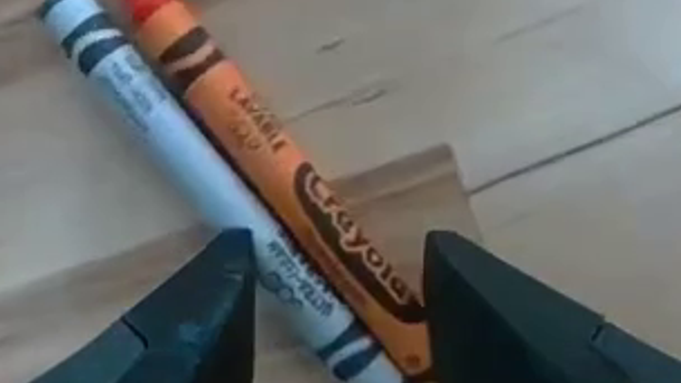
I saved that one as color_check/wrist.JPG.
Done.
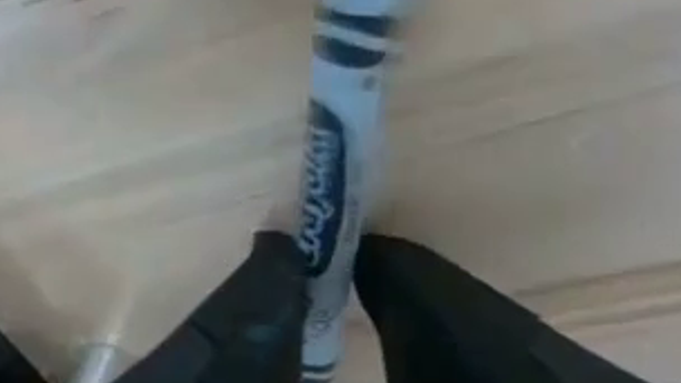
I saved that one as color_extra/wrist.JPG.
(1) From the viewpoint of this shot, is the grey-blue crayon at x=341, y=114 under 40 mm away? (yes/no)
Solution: No
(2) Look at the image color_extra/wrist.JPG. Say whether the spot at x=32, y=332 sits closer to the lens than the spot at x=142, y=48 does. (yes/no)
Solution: No
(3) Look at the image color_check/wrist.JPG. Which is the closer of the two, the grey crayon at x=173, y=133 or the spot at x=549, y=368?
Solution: The spot at x=549, y=368
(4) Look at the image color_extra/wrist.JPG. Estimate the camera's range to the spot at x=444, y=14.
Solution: 77 mm
